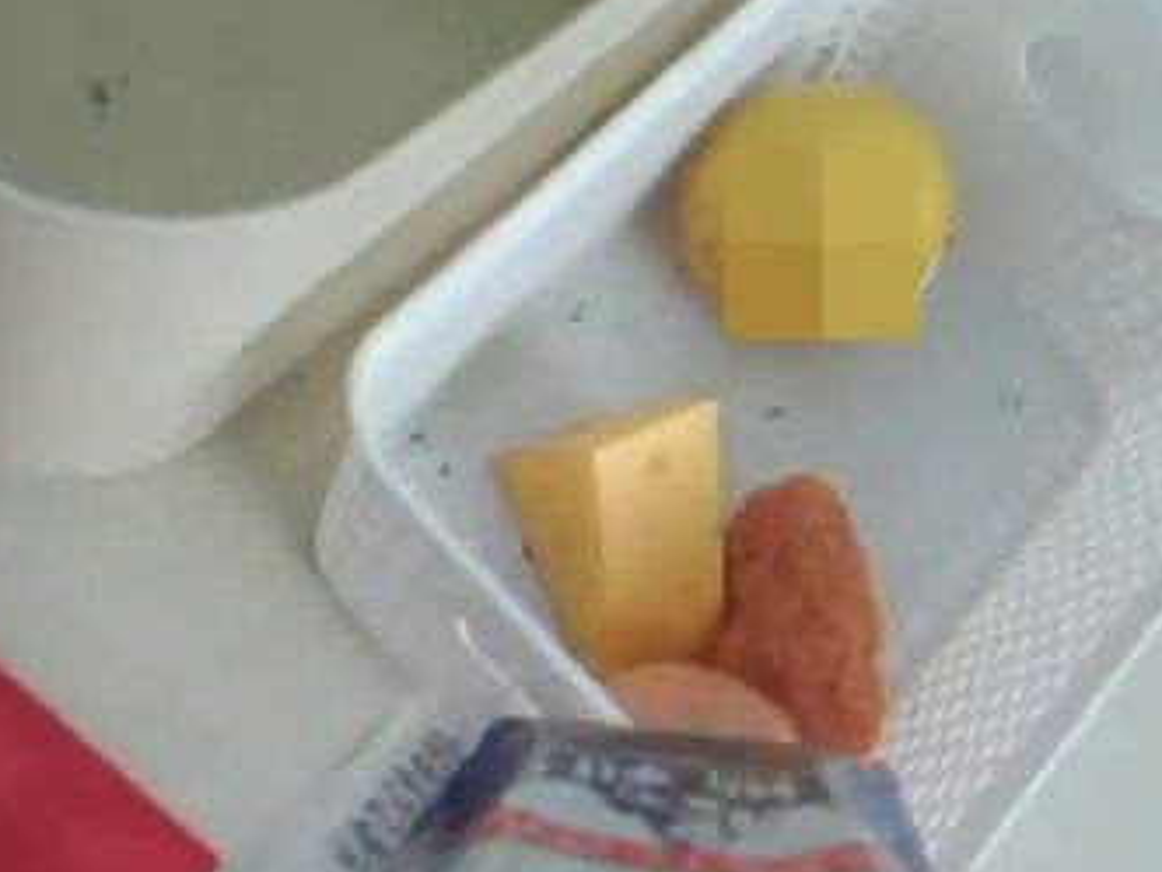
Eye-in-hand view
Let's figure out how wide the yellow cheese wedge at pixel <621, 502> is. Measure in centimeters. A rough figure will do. 4 cm
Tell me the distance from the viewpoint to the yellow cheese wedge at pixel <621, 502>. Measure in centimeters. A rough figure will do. 37 cm
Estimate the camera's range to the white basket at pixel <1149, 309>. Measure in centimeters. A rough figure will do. 44 cm
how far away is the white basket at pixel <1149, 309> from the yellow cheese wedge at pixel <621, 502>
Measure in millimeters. 160 mm
